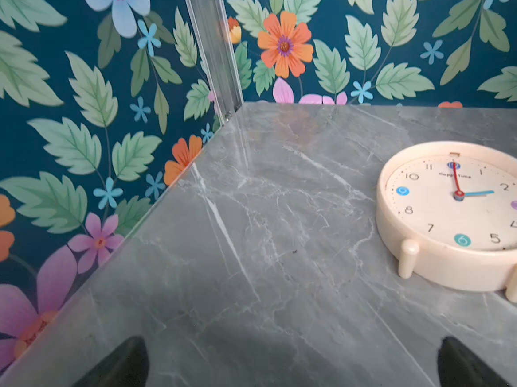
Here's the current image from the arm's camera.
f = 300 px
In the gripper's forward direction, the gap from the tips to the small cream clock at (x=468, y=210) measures 0.126m.
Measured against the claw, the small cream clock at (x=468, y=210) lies right.
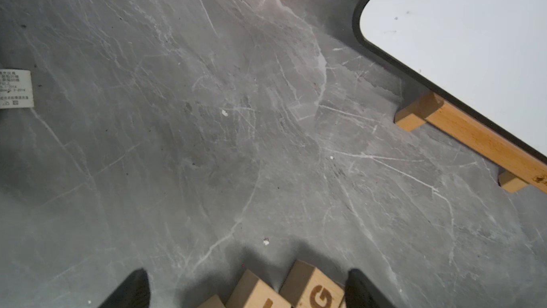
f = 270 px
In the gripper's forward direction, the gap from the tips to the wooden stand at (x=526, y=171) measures 0.148m.
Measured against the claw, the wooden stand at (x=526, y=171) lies right.
